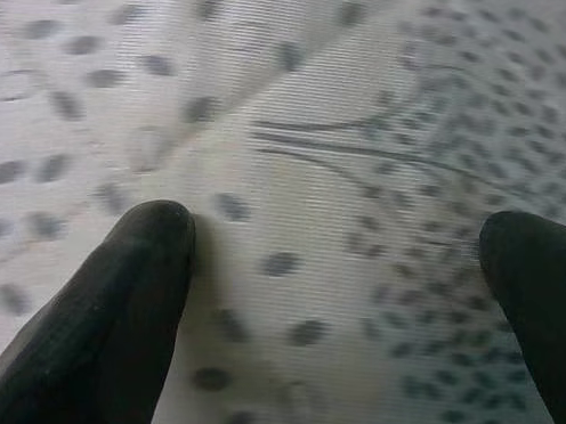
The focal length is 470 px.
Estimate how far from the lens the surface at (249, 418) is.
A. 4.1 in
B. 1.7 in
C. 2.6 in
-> A.
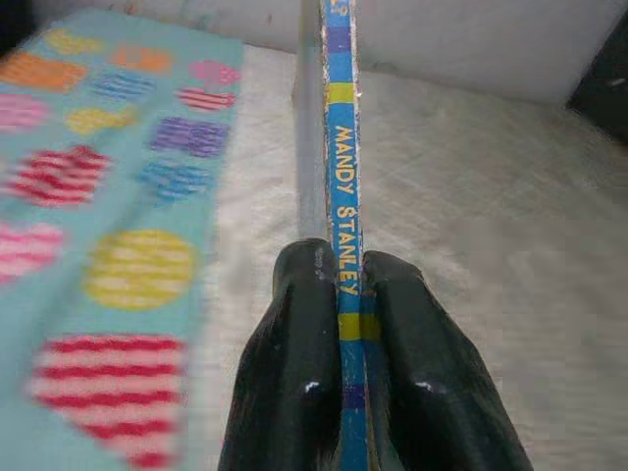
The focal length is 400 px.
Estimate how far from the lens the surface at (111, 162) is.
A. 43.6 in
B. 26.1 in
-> B.
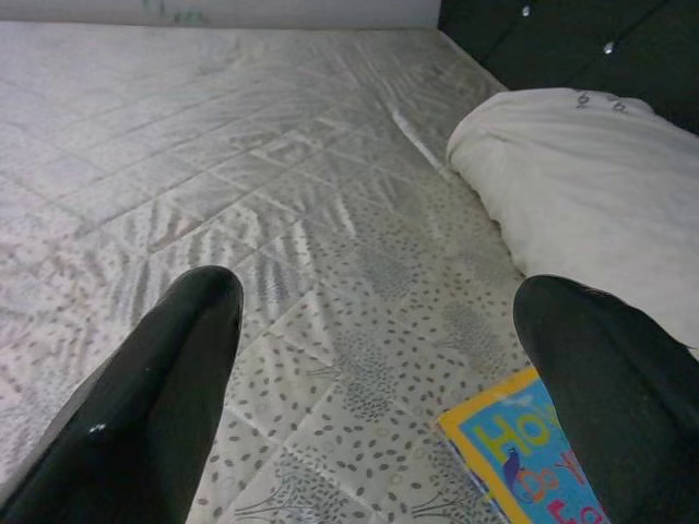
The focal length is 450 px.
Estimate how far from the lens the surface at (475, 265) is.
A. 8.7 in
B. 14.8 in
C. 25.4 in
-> C.
